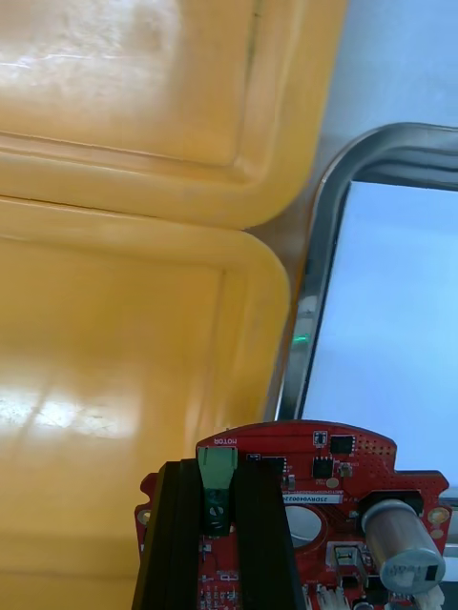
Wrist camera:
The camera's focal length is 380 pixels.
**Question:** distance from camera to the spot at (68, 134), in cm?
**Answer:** Approximately 17.9 centimetres.

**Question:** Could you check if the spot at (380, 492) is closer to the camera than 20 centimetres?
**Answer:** Yep.

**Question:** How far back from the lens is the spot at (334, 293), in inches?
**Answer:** Approximately 8.3 inches.

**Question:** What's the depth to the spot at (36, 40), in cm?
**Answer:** Approximately 16.7 centimetres.

